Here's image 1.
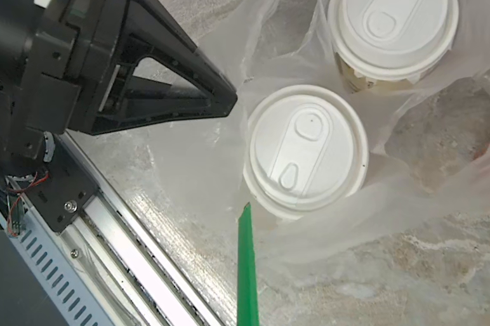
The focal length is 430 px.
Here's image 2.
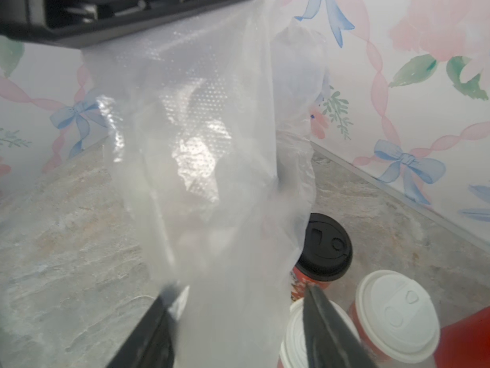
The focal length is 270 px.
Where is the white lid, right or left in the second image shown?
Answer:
Right.
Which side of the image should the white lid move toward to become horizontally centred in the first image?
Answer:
Left.
